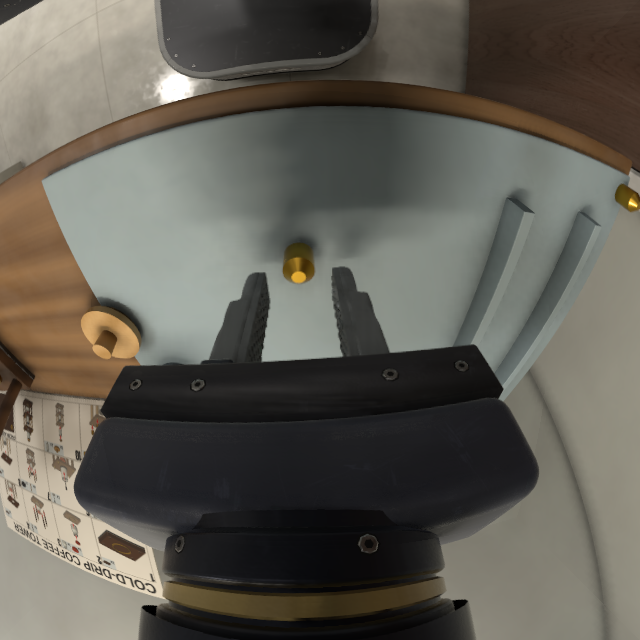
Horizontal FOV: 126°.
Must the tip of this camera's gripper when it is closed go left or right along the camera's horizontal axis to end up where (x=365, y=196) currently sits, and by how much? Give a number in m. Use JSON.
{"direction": "right", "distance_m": 0.037}

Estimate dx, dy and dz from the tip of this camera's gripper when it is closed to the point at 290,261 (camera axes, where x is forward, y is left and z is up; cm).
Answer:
(-0.2, 0.5, 1.3)

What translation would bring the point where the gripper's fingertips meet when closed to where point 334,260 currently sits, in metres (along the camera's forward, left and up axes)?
(0.020, -0.020, 0.018)

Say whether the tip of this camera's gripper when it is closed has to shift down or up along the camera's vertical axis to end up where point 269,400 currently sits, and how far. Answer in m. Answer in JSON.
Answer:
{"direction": "down", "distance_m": 0.039}

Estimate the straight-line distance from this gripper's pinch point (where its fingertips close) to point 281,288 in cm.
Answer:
3.7

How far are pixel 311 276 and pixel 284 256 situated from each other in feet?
0.067

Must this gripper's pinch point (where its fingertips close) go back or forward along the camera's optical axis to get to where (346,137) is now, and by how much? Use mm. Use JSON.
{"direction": "back", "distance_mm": 34}

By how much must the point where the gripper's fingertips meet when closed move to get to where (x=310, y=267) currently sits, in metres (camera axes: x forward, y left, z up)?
(0.001, -0.006, 0.010)

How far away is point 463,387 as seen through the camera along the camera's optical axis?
66mm

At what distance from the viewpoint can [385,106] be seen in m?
0.122

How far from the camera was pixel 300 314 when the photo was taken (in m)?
0.215

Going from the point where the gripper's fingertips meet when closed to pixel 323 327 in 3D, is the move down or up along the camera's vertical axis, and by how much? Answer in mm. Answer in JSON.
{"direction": "down", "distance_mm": 25}

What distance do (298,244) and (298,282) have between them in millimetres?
24

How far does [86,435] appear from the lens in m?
0.295

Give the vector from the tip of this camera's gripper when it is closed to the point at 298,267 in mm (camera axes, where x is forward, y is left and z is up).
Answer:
(-3, 1, 10)

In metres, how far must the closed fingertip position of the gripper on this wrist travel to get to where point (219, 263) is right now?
0.058

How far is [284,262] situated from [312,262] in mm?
16

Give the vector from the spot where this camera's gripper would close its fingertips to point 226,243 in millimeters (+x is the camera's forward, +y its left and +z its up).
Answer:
(6, 46, 27)

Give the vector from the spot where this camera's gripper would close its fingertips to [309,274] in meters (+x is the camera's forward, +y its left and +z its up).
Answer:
(0.002, -0.005, 0.006)

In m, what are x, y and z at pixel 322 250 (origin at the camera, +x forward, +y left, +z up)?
(0.177, -0.002, 0.043)
